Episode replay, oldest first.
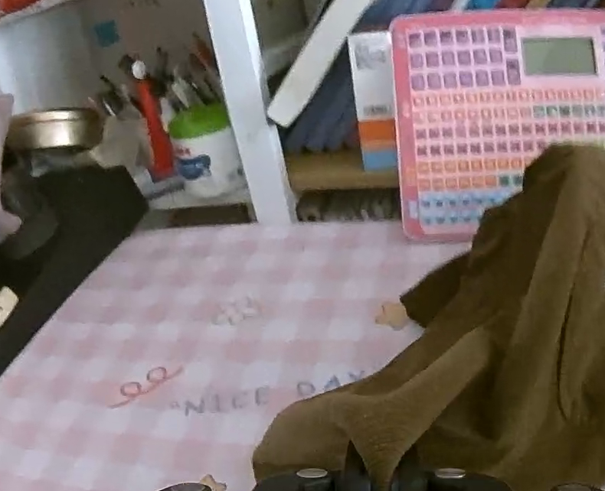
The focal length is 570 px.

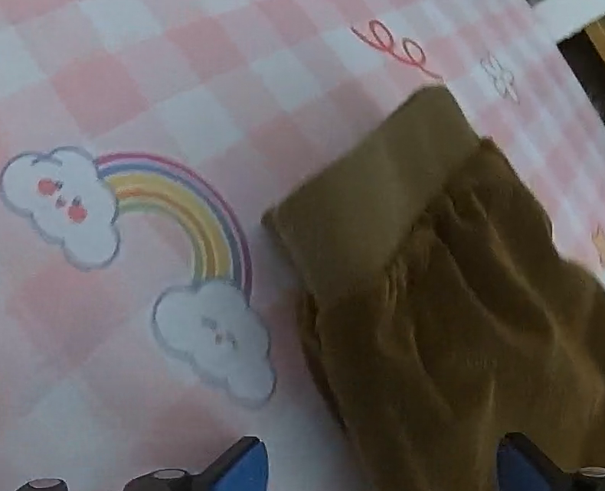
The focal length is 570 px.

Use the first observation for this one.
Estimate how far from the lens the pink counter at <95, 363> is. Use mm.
about 465 millimeters

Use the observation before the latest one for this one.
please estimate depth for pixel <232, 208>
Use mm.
about 743 millimeters

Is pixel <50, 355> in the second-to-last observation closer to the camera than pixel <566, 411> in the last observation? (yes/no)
no

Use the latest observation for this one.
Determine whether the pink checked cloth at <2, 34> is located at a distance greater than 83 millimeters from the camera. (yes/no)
yes

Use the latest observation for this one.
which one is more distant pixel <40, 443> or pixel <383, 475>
pixel <383, 475>

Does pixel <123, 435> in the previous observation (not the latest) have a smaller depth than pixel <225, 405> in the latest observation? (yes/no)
no

